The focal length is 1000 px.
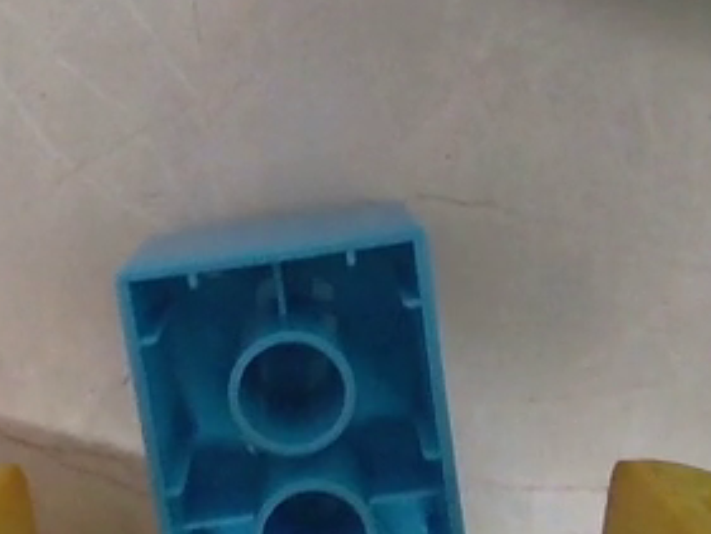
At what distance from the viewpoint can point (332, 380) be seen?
0.353ft

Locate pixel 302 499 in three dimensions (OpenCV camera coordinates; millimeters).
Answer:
(-6, 25, 111)

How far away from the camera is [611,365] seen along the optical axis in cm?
12.9

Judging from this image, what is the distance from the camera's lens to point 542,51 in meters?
0.120

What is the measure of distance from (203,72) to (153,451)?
0.148 ft

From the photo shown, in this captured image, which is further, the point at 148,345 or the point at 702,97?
the point at 702,97

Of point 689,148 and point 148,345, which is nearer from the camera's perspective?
point 148,345

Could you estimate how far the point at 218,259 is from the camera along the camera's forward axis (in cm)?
10.0

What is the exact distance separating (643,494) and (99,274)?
69mm

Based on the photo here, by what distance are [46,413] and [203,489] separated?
3.0 cm

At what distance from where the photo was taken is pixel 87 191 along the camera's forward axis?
0.121 m

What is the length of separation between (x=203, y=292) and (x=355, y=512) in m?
0.029

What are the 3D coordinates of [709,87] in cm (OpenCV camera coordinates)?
(4.4, -2.2, 12.2)

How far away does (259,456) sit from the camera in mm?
110

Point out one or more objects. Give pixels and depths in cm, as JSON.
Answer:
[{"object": "light blue brick", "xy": [307, 507], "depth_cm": 11.1}]

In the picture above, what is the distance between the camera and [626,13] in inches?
4.72

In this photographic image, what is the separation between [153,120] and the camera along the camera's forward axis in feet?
0.392
